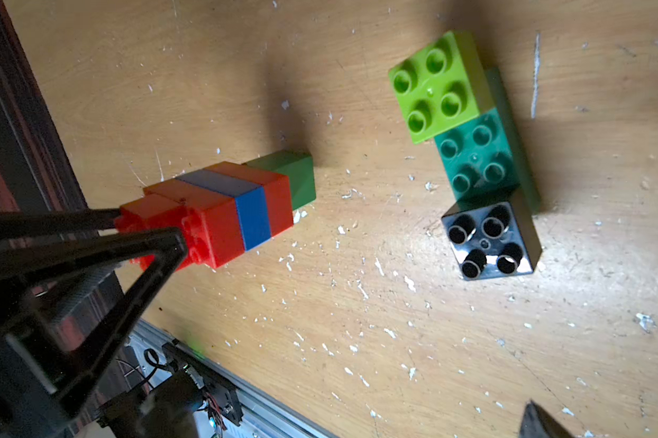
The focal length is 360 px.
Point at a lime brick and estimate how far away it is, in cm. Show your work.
Position in the image: (437, 83)
Opposite edges: (398, 101), (482, 68)
Size in the image = √((482 − 398)² + (101 − 68)²) = 90 px
Actual size ≈ 3.5 cm
Distance = focal length × actual size / size in the image = 360 × 3.5 / 90 = 14.0 cm
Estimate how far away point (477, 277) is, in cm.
15.5
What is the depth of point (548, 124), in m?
0.15
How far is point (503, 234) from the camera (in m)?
0.14
